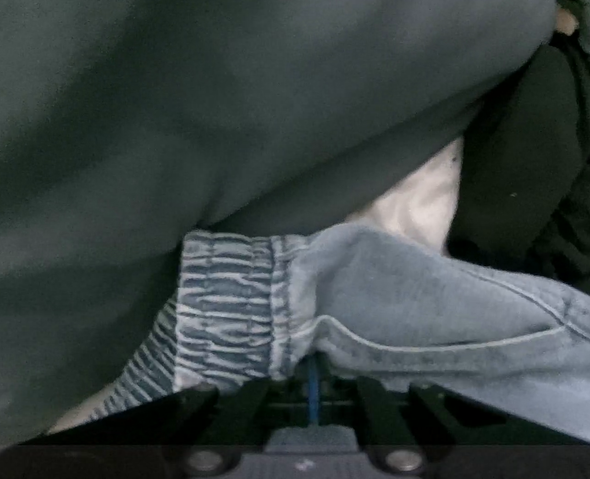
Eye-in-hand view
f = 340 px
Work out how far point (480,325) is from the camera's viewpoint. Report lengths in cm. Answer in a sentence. Measured from the camera, point (480,325) is 12.6 cm away.
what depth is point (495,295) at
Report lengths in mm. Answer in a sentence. In this image, the depth of point (495,295) is roughly 126 mm.
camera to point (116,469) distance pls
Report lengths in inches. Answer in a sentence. Point (116,469) has a depth from the camera of 1.9 in.
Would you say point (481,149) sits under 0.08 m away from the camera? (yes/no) No.
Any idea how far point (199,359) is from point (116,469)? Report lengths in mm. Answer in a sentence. Taking depth into account, point (199,359) and point (116,469) are 77 mm apart.
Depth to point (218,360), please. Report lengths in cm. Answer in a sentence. Point (218,360) appears at a camera distance of 12.5 cm.
